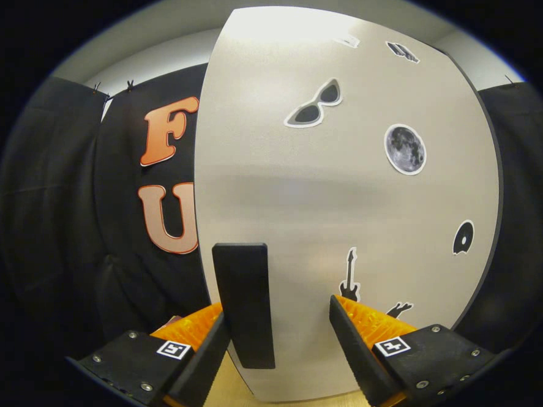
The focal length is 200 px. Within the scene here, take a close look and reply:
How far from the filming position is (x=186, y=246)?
66.2 centimetres

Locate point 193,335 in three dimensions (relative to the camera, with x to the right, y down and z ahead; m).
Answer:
(-0.047, 0.084, 0.084)

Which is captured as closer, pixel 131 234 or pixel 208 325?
pixel 208 325

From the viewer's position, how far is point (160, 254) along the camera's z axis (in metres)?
0.696

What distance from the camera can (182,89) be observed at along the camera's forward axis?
699mm

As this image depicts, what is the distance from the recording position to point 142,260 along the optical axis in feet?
2.346

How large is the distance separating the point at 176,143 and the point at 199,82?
0.362m

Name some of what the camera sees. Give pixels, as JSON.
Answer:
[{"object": "dark handle", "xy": [244, 303]}, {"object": "shoe cabinet door", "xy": [346, 191]}]

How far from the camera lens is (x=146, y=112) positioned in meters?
0.705

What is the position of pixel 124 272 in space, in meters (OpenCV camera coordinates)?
(-0.694, 0.347, 0.695)

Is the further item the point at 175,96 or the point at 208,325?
the point at 175,96

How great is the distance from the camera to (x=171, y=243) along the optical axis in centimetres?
67.2

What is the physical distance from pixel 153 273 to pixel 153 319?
319mm

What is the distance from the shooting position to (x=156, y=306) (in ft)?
2.348

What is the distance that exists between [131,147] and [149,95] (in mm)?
335

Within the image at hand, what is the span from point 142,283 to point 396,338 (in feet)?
3.266

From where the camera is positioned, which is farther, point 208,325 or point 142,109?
point 142,109

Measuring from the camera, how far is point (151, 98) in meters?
0.712
